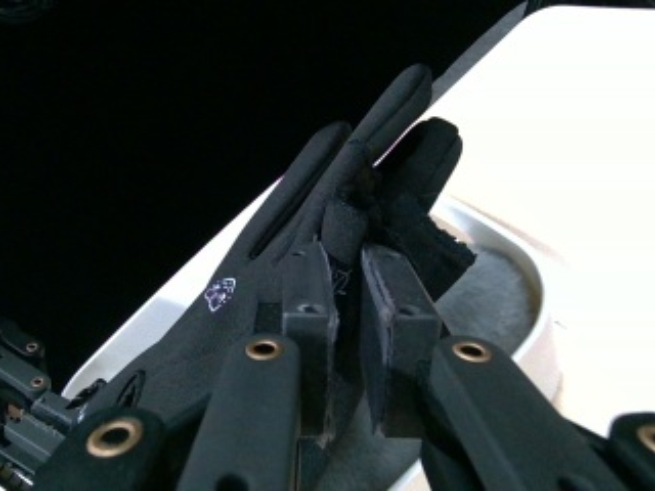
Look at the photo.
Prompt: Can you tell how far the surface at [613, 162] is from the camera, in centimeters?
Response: 31.0 cm.

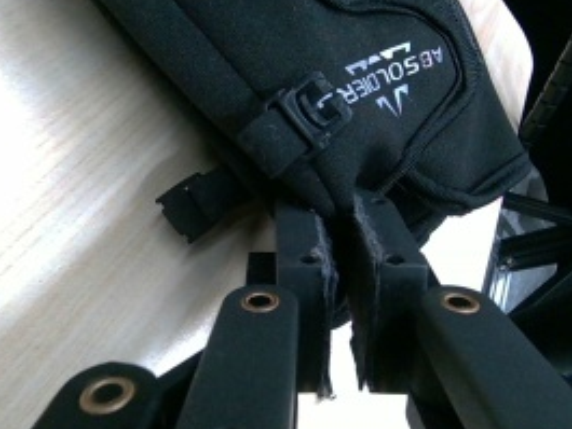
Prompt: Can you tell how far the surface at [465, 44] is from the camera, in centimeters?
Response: 13.1 cm.

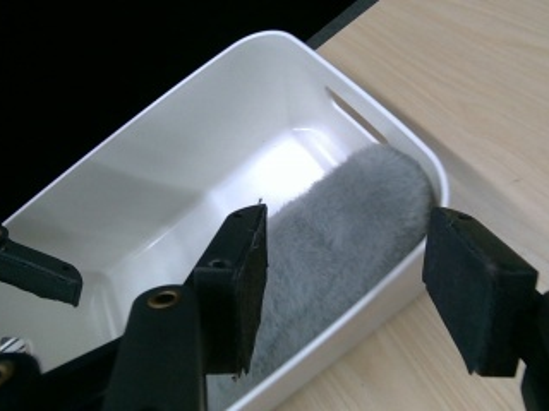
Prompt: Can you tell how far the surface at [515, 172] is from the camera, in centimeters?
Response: 23.8 cm.

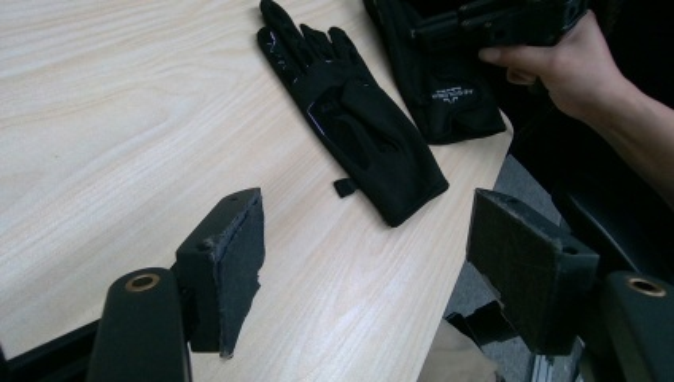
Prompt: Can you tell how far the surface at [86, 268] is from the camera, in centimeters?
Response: 16.3 cm.

